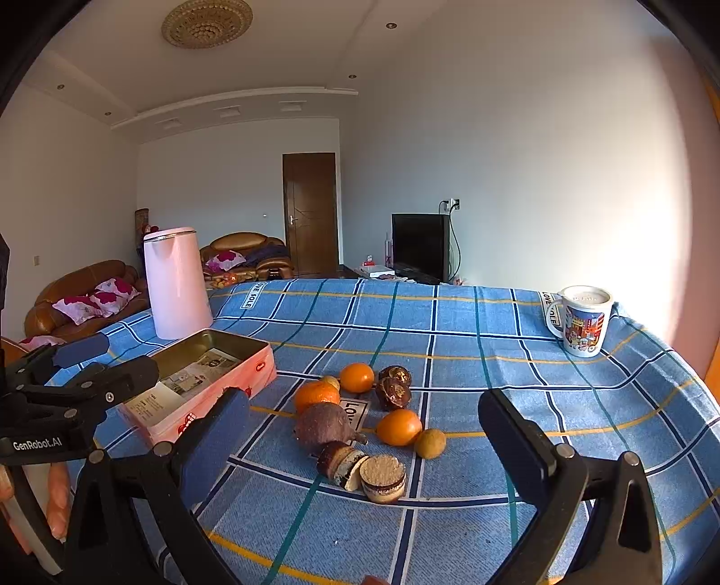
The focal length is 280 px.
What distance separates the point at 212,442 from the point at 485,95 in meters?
1.87

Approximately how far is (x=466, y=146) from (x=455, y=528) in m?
1.88

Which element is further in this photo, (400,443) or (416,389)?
(416,389)

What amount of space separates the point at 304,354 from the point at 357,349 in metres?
0.08

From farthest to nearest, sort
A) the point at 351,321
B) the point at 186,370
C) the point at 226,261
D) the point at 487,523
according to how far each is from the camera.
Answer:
the point at 226,261, the point at 351,321, the point at 186,370, the point at 487,523

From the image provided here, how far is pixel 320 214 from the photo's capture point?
442.5 centimetres

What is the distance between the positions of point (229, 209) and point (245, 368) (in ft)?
14.26

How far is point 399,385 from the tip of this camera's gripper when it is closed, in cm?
16.8

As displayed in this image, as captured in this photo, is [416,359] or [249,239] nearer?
[416,359]

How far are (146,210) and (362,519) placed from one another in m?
5.00

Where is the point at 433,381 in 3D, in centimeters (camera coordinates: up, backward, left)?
(-8.9, -32.9, -8.7)

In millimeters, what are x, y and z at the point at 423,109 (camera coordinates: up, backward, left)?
(1619, -1769, -486)

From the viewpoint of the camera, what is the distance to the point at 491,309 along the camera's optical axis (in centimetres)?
46.6

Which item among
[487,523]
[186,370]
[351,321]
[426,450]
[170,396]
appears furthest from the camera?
[351,321]

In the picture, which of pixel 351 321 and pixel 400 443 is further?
pixel 351 321

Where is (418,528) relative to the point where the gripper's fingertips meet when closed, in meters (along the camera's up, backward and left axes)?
(-0.117, -0.018, -0.037)

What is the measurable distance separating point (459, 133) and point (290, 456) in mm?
1942

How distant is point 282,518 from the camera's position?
0.15 meters

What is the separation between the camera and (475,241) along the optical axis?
1584mm

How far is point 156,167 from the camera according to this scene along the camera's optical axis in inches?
121.88

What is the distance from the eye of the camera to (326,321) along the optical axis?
0.50 meters

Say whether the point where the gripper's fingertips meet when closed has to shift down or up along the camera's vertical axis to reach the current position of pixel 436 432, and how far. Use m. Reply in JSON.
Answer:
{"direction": "down", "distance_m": 0.068}

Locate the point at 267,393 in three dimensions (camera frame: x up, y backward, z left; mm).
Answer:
(-101, -311, 117)

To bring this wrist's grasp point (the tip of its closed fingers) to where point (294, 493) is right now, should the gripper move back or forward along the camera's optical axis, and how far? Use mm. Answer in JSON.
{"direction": "forward", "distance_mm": 49}

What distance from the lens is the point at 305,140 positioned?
12.777 feet

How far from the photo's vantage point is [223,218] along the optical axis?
3793 mm

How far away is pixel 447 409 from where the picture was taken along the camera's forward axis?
0.27 m
